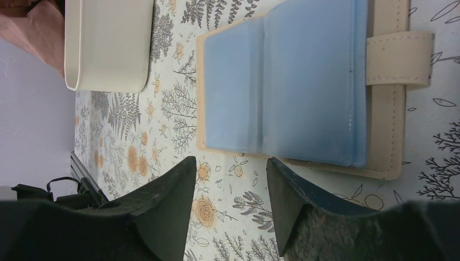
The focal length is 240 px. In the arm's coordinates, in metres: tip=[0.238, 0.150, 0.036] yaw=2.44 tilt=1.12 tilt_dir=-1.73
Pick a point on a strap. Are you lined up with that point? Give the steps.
Strap: at (398, 50)
Spot straight below the gripper: (259, 159)
Offset right in the picture ≈ 0.086 m
Offset up in the picture ≈ 0.052 m
Picture right, in the arm's axes = (cos(yaw), sin(yaw)) = (cos(2.44), sin(2.44)) = (-0.764, 0.645)
Picture up, in the arm's axes = (-sin(yaw), cos(yaw)) = (-0.645, -0.764)
Move = offset right × picture right + offset up × picture up = 0.086 × (-0.764, 0.645) + 0.052 × (-0.645, -0.764) = (-0.099, 0.016) m
Target = tip + move = (0.238, 0.150) + (-0.099, 0.016) = (0.139, 0.166) m
Length of the move = √((-0.099)² + 0.016²) = 0.100 m
Lined up (within 0.02 m)? 0.100 ≥ 0.02, so no
